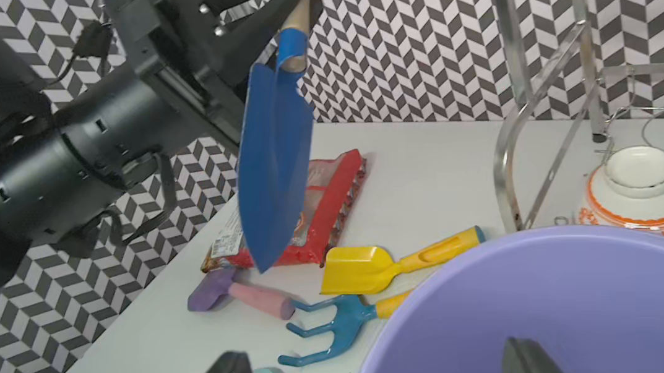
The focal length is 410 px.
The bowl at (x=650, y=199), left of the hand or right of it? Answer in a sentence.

Relative to my fingers, the bowl is on my right.

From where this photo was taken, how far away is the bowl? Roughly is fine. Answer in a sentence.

From the viewpoint of this photo, the bowl is 31 cm away.

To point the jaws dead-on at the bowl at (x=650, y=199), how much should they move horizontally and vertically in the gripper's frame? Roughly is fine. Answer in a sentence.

In the gripper frame, pointing the fingers straight at the bowl at (x=650, y=199) calls for a shift of 22 cm to the right and 9 cm down.

